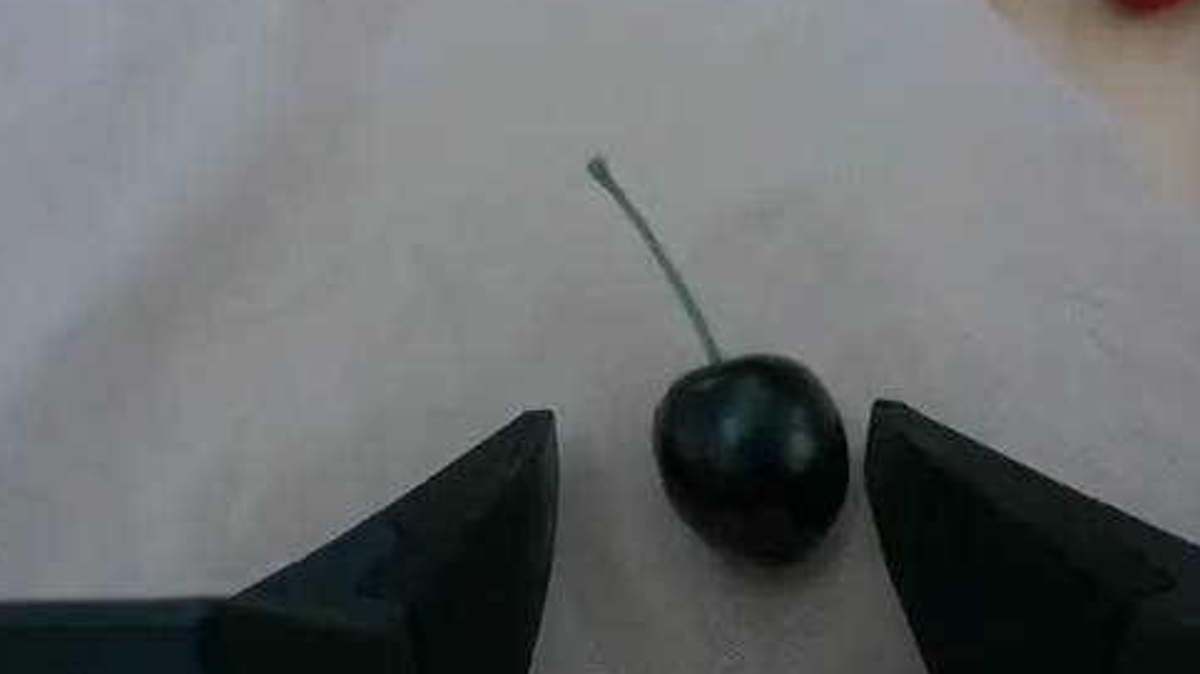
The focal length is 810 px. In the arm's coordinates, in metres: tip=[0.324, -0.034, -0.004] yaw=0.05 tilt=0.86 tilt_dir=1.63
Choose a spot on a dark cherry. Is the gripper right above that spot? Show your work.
Dark cherry: pixel (750, 451)
Going straight down, the gripper lands at: (708, 441)
Offset right in the image ≈ 0.004 m
Offset up in the image ≈ -0.004 m
Image right, in the arm's axes = (cos(yaw), sin(yaw)) = (cos(0.05), sin(0.05)) = (0.999, 0.050)
Image up, in the arm's axes = (-sin(yaw), cos(yaw)) = (-0.050, 0.999)
Move = offset right × image right + offset up × image up = 0.004 × (0.999, 0.050) + (-0.004) × (-0.050, 0.999) = (0.004, -0.004) m
New position = tip + move = (0.324, -0.034) + (0.004, -0.004) = (0.328, -0.038) m
Distance to move = √(0.004² + (-0.004)²) = 0.006 m
Lined up (within 0.02 m)? 0.006 < 0.02, so yes
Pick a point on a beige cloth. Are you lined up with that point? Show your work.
Beige cloth: pixel (327, 220)
Going straight down, the gripper lands at: (708, 441)
Offset right in the image ≈ -0.062 m
Offset up in the image ≈ 0.041 m
Image right, in the arm's axes = (cos(yaw), sin(yaw)) = (cos(0.05), sin(0.05)) = (0.999, 0.050)
Image up, in the arm's axes = (-sin(yaw), cos(yaw)) = (-0.050, 0.999)
Move = offset right × image right + offset up × image up = -0.062 × (0.999, 0.050) + 0.041 × (-0.050, 0.999) = (-0.064, 0.038) m
New position = tip + move = (0.324, -0.034) + (-0.064, 0.038) = (0.260, 0.004) m
Distance to move = √((-0.064)² + 0.038²) = 0.074 m
Lined up (within 0.02 m)? 0.074 ≥ 0.02, so no
